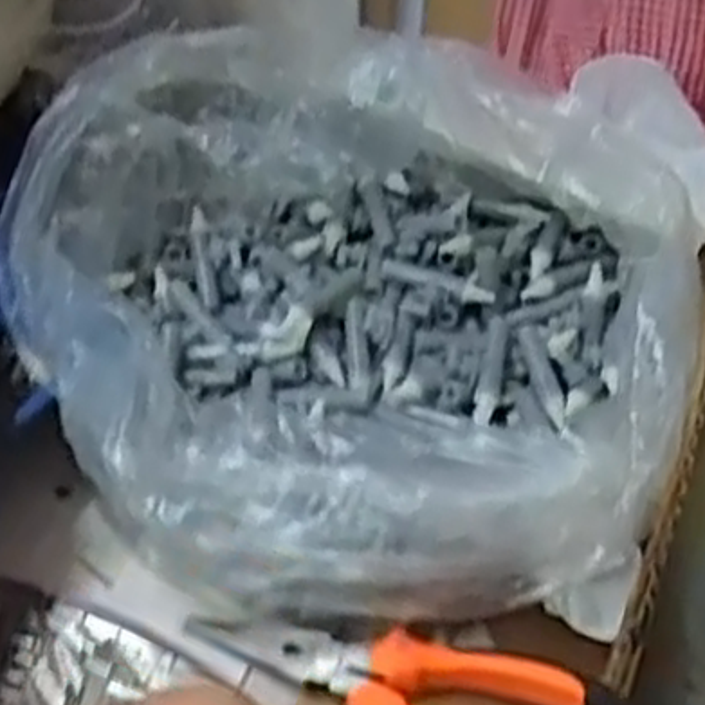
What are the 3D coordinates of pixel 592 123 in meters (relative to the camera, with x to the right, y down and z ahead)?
(0.094, -0.088, 0.502)

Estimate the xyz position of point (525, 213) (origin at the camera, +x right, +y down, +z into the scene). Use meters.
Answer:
(0.075, -0.059, 0.551)

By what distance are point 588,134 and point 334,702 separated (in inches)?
9.43

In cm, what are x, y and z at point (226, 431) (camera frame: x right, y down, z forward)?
(-4.6, 2.9, 46.3)

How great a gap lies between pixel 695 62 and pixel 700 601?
0.721 feet

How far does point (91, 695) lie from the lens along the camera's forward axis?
0.436 m

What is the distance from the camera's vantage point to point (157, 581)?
1.555ft

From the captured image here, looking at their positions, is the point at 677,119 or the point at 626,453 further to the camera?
the point at 677,119

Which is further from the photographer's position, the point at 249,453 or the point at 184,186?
the point at 184,186

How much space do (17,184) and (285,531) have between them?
190 millimetres

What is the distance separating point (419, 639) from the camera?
441mm

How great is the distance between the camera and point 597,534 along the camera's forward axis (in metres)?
0.423

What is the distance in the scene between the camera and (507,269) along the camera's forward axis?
0.553 m

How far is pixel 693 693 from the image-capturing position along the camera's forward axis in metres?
0.559

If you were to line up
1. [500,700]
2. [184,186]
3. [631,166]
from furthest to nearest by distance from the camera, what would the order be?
[184,186], [631,166], [500,700]

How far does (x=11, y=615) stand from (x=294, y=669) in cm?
10.7

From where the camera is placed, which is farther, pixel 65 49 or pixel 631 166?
pixel 65 49

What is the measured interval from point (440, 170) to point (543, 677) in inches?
9.09

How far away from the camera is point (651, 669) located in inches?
21.49

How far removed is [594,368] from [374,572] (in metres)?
0.141

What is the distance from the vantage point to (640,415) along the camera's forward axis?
17.22 inches

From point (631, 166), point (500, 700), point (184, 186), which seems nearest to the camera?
point (500, 700)

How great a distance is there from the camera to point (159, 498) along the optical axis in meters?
0.432
